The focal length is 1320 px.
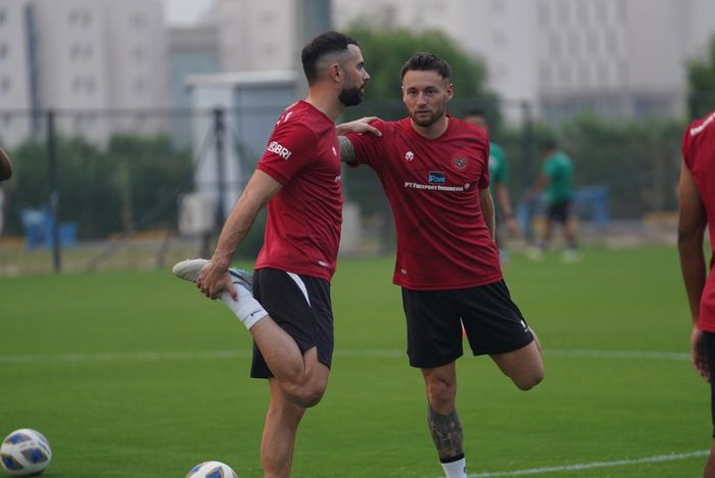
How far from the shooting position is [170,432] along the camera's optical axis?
9.51 metres

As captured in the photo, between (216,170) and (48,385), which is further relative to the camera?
(216,170)

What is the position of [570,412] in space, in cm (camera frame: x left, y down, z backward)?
(-162, 132, -1009)

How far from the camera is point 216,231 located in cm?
2909

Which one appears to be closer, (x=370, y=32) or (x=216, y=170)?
(x=216, y=170)

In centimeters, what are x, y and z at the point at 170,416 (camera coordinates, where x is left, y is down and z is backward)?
(145, 137, -1024)

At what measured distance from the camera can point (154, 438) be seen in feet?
30.4

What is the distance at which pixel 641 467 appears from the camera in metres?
8.01

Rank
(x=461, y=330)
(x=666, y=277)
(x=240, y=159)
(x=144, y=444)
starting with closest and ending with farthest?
(x=461, y=330)
(x=144, y=444)
(x=666, y=277)
(x=240, y=159)

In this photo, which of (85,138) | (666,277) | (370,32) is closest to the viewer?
(666,277)

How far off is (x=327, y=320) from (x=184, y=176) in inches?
1160

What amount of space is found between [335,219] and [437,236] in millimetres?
766

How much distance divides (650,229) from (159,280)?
1492 centimetres

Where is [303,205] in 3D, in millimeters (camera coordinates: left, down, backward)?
(275, -170, -6789)

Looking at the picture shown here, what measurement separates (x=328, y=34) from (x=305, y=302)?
55.8 inches

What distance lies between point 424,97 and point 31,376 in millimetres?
6605

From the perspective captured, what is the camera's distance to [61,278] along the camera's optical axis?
2580cm

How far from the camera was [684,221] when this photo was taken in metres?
5.45

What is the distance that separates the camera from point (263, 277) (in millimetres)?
6832

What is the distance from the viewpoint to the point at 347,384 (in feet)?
38.7

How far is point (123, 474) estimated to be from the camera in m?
8.06

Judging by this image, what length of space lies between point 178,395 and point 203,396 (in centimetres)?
24
